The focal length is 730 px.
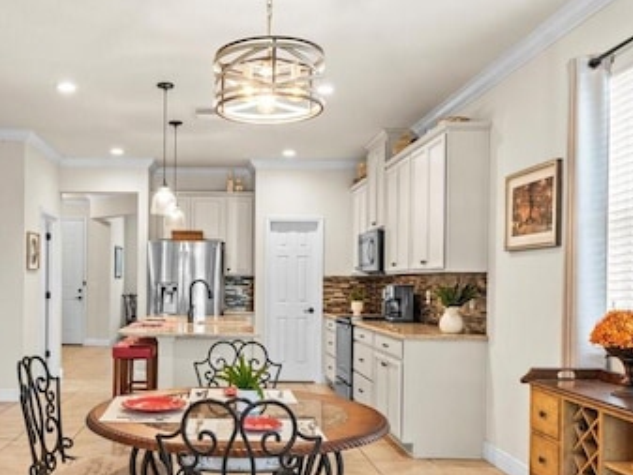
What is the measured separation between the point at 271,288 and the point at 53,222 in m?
2.62

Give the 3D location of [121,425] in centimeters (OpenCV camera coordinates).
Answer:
(-66, 64, 241)

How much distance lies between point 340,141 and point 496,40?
10.1 ft

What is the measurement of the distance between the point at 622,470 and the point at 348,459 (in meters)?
2.47

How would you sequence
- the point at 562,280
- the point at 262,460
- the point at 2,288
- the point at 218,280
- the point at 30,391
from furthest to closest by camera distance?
the point at 218,280, the point at 2,288, the point at 562,280, the point at 30,391, the point at 262,460

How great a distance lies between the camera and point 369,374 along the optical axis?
20.3 feet

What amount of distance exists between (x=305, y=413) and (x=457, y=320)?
293 centimetres

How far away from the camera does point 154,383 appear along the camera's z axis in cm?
551

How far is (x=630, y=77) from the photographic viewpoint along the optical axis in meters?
3.76

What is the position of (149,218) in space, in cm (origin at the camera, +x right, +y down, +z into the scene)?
(-203, -23, 875)

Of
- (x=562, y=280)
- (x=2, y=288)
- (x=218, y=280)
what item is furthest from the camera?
(x=218, y=280)

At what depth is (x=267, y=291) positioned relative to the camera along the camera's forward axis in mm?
8518

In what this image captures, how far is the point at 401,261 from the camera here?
6459 millimetres

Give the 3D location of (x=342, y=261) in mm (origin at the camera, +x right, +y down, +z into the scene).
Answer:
(286, 293, 8618)

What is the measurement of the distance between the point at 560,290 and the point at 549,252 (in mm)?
260

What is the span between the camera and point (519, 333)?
467 centimetres

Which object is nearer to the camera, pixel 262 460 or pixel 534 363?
pixel 262 460

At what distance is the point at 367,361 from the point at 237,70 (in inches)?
149

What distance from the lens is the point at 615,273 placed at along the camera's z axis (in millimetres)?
3802

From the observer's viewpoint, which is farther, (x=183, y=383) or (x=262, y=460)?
(x=183, y=383)

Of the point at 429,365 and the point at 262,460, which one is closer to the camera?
the point at 262,460

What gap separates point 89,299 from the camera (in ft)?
41.0

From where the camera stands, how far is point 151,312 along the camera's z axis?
26.9 feet
